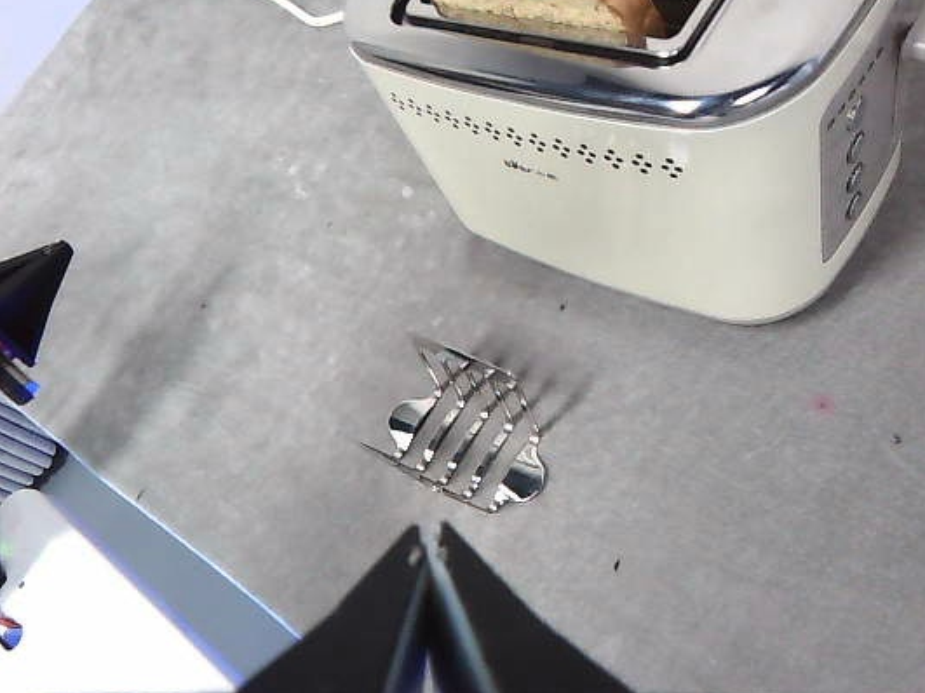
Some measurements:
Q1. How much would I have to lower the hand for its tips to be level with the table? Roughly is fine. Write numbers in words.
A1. Thirty centimetres.

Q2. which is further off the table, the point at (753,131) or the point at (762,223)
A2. The point at (753,131).

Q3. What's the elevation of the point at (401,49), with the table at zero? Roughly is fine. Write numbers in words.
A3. Eighteen centimetres.

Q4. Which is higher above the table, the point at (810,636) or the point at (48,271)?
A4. The point at (48,271).

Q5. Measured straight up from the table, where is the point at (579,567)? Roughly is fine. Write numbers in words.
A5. Zero centimetres.

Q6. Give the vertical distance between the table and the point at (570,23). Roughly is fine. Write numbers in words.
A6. Eighteen centimetres.

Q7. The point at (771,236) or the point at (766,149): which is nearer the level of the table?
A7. The point at (771,236).

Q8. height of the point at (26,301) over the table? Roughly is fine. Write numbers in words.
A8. Eleven centimetres.

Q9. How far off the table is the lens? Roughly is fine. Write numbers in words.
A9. Forty-one centimetres.

